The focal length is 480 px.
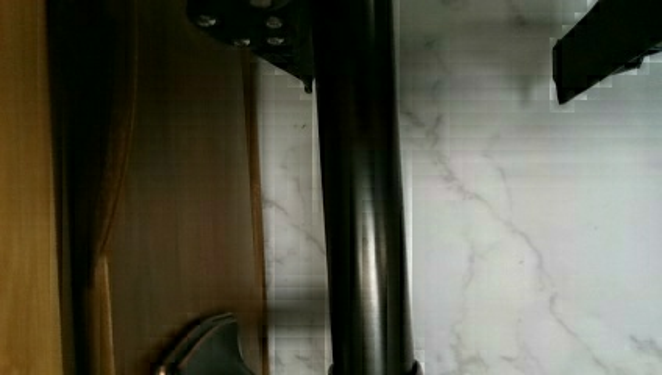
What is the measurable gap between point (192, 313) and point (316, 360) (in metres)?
0.086

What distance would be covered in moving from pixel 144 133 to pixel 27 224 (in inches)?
1.52

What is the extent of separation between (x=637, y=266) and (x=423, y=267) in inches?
3.28

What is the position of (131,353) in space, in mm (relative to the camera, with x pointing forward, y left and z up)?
(109, 47, -39)

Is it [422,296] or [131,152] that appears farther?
[422,296]

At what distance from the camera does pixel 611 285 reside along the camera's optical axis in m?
0.193

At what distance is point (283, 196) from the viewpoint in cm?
21.1

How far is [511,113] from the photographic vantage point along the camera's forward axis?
0.648 ft

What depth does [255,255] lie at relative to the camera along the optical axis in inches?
7.85

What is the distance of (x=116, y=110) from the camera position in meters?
0.106

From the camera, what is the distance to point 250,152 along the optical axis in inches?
7.84

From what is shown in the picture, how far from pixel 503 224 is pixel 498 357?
55 millimetres

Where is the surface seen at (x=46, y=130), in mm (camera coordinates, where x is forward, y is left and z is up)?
(85, 51, 9)

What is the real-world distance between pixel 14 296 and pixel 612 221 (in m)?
0.198

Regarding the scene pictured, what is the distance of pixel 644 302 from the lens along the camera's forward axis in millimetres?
191

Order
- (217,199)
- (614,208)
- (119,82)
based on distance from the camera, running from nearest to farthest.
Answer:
(119,82), (217,199), (614,208)

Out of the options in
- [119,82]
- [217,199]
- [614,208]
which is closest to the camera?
[119,82]

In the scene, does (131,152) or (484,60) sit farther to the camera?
(484,60)

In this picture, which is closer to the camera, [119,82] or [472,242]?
[119,82]

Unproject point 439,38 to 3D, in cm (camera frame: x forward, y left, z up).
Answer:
(20.1, -4.2, 6.0)

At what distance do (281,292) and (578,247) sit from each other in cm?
12.4

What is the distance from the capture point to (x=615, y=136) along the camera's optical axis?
0.192 m

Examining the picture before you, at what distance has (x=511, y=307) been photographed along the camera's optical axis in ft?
0.651
